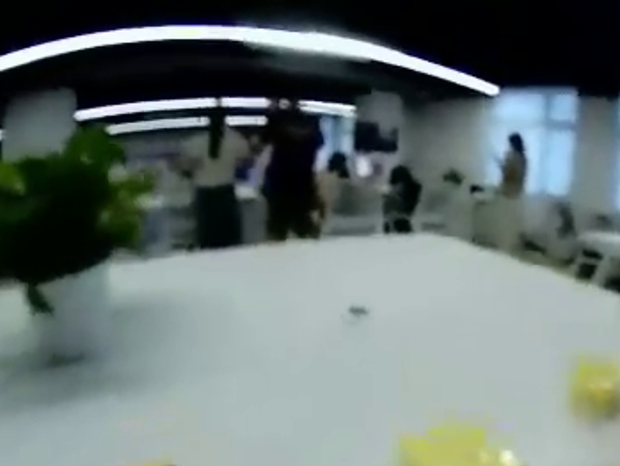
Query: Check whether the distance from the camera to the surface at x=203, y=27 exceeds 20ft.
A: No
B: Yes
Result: A
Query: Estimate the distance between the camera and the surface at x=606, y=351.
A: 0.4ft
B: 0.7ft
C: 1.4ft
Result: C
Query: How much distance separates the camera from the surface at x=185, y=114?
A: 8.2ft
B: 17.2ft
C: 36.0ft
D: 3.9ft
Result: B
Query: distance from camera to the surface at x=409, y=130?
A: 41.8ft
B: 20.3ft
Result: B
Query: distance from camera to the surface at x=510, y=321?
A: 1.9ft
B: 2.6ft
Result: A
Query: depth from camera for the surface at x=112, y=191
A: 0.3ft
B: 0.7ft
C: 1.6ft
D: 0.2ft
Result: C
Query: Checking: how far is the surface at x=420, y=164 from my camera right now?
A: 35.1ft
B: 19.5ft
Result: B
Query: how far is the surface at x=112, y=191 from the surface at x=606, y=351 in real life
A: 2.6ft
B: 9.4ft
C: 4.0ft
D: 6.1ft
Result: A
